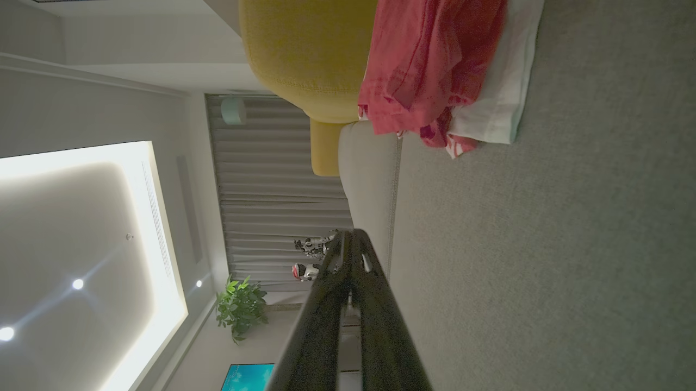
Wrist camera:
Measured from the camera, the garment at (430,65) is 0.153 meters away.
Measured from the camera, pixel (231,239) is 4.122 meters away.
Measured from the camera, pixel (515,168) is 0.165 meters away.
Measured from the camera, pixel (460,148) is 0.216 meters away.
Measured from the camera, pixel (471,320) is 0.213 meters away.
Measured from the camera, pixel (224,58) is 1.659 meters away.
